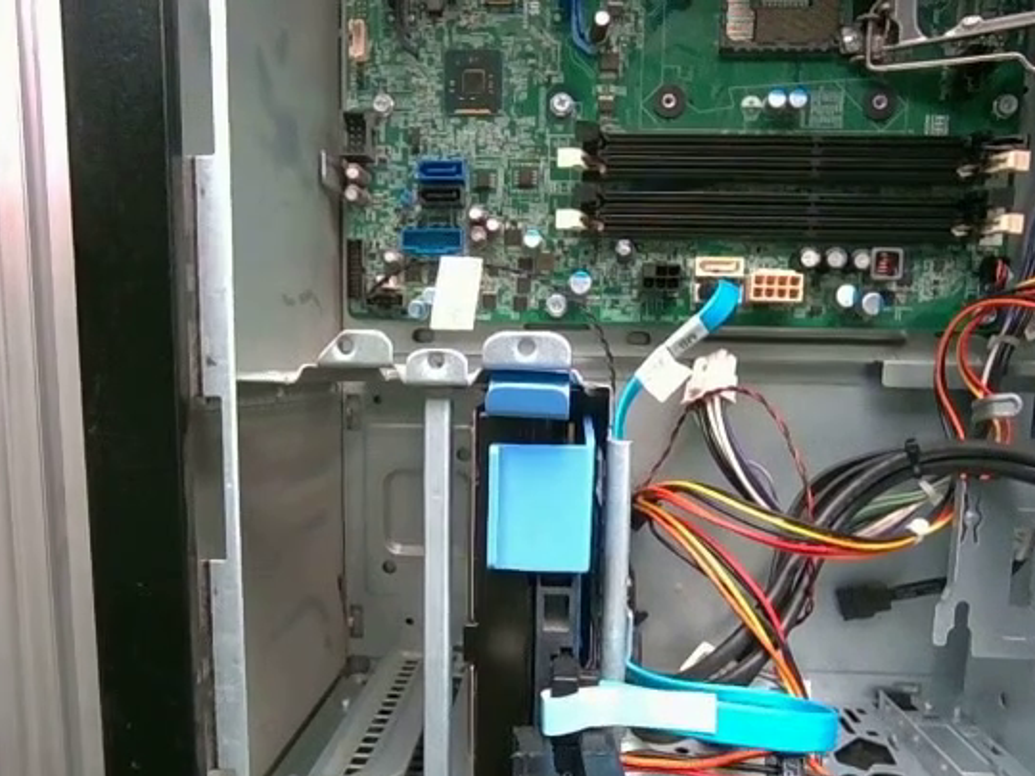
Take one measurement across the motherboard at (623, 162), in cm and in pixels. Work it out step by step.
True size ~ 23.6 cm
Opposite edges: (344, 159), (1026, 167)
Size in the image = sqrt((1026 - 344)**2 + (167 - 159)**2) = 682 px
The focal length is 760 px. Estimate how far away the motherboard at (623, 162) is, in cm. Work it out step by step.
Depth = focal length * true size / size in the image = 760 * 23.6 / 682 = 26.3 cm
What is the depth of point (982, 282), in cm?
27.3
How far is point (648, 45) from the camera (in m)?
0.27
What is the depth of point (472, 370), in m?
0.15
